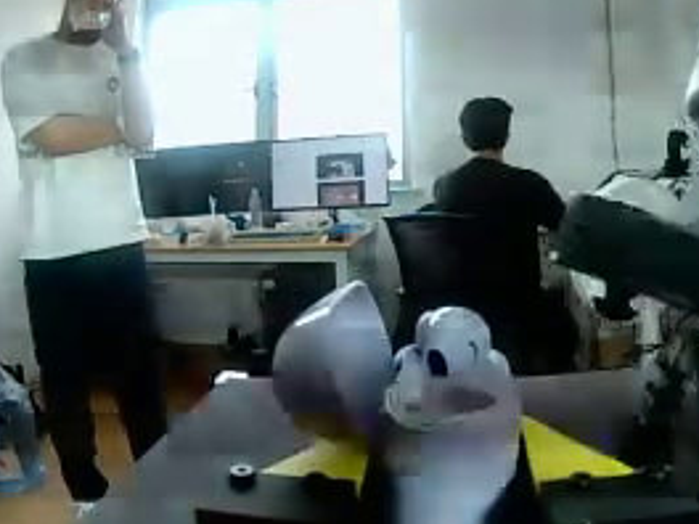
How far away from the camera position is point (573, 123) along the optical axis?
103.05 inches

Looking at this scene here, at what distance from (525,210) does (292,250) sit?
0.905m

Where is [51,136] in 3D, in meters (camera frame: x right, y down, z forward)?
(-0.709, -0.271, 1.151)

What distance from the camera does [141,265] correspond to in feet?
4.683

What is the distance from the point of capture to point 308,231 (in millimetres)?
2430

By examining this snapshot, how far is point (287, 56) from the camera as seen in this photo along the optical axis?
9.861 feet

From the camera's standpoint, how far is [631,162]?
257.4 cm

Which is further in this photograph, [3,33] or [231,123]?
[231,123]

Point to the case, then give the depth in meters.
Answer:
(427, 419), 0.085 meters

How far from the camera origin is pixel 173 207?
2753 mm

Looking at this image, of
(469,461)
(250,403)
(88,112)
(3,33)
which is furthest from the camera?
(3,33)

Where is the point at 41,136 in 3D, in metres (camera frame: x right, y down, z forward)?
(-0.735, -0.270, 1.141)

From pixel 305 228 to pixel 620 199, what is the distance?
1588 mm

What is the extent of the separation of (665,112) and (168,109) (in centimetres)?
285.1

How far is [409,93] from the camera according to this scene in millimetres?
2799

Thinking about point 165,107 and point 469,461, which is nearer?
point 469,461

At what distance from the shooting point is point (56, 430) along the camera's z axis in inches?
54.95

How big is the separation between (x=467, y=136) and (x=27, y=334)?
7.768 ft
